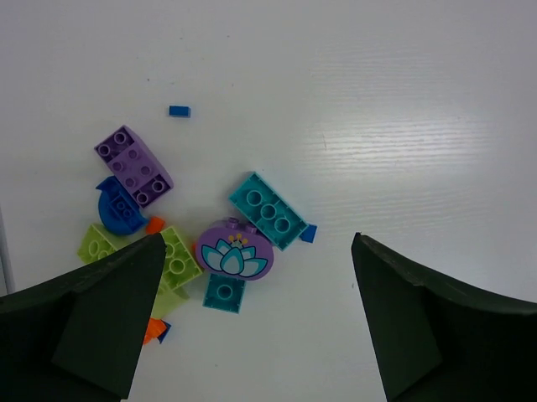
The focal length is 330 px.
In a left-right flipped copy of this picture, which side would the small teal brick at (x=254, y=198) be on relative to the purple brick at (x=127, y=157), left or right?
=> Left
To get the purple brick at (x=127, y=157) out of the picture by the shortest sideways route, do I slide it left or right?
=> Left
